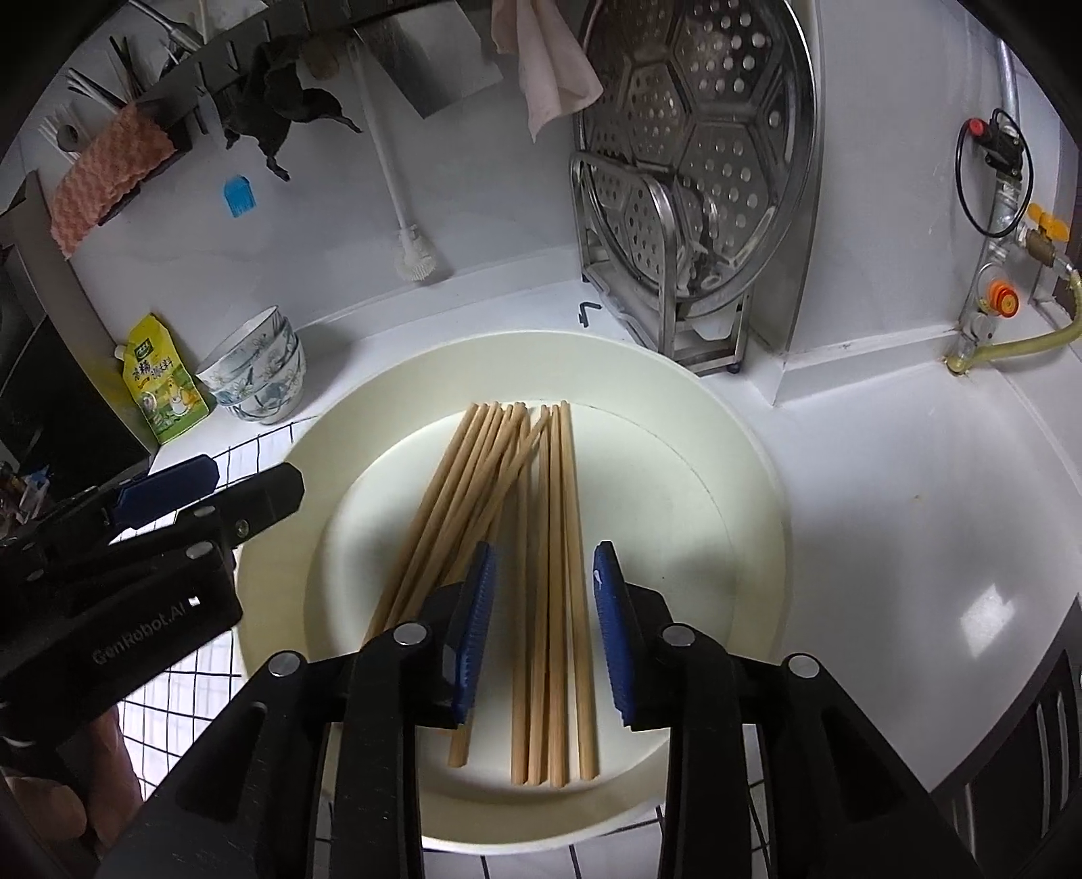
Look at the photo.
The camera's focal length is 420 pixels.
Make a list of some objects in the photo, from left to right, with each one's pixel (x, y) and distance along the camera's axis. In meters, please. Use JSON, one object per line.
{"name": "patterned ceramic bowl", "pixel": [248, 359], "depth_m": 0.314}
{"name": "patterned ceramic bowl", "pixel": [277, 398], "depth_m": 0.358}
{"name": "white handled brush", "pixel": [415, 260], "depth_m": 0.398}
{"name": "wooden chopstick", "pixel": [449, 535], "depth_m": 0.237}
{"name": "wooden chopstick", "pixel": [458, 751], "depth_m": 0.161}
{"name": "wooden chopstick", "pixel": [471, 421], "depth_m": 0.297}
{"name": "wooden chopstick", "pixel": [521, 632], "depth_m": 0.198}
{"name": "wooden chopstick", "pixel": [537, 766], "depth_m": 0.152}
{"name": "wooden chopstick", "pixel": [581, 648], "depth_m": 0.189}
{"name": "metal rack stand", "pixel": [655, 318], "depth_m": 0.331}

